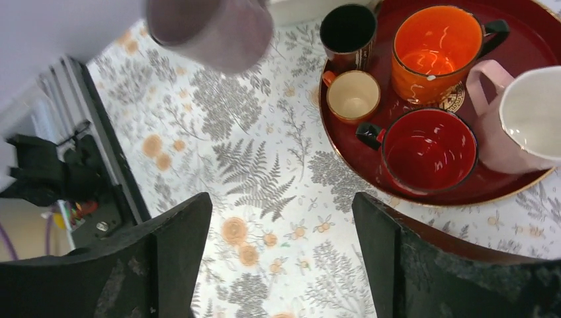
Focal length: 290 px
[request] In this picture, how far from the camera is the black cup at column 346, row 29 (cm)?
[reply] around 36.5 cm
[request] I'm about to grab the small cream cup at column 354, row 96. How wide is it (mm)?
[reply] around 64 mm
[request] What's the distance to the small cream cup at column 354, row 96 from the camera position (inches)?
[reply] around 14.0 in
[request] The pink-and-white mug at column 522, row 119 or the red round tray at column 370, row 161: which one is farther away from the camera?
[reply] the red round tray
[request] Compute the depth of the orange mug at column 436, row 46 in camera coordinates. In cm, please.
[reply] around 35.9 cm
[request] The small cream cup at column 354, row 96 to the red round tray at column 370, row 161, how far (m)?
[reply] around 0.089 m
